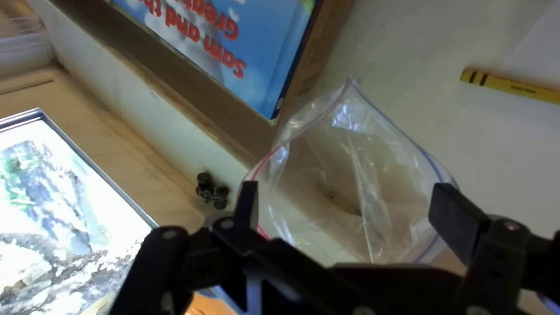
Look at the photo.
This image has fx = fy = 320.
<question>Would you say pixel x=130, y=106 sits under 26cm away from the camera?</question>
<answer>no</answer>
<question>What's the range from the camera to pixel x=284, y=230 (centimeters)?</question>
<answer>Its depth is about 28.8cm.</answer>
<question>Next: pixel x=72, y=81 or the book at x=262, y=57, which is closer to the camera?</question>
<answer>the book at x=262, y=57</answer>
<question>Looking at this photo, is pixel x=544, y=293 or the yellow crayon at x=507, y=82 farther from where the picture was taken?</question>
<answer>My answer is the yellow crayon at x=507, y=82.</answer>
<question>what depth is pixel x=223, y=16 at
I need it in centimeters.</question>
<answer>23.9cm from the camera.</answer>
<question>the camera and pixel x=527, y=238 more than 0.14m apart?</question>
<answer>no</answer>
